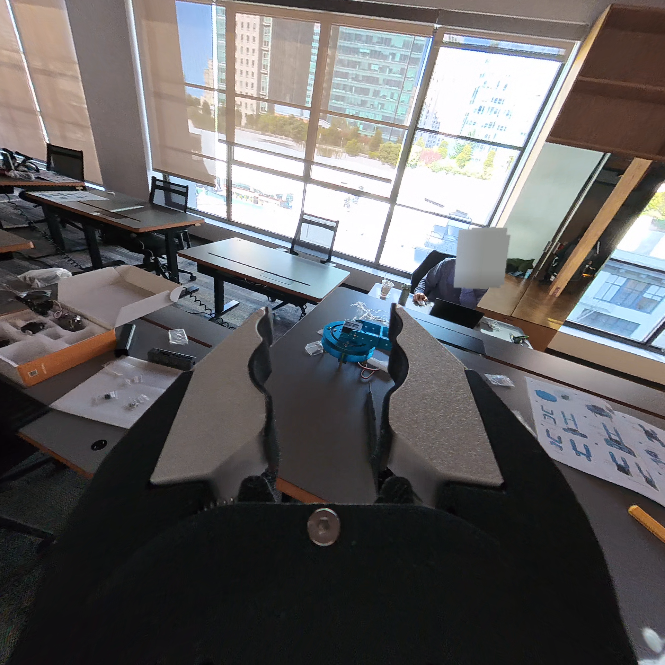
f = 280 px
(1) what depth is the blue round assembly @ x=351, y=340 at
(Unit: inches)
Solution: 23.4 inches
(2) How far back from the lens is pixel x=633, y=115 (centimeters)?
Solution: 236.0 centimeters
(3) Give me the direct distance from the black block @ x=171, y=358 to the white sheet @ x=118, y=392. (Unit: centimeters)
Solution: 19.4 centimeters
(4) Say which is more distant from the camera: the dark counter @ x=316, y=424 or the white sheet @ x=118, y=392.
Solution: the white sheet
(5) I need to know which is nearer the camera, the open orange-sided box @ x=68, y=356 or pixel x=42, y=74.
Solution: the open orange-sided box @ x=68, y=356
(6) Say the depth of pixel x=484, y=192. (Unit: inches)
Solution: 127.1 inches
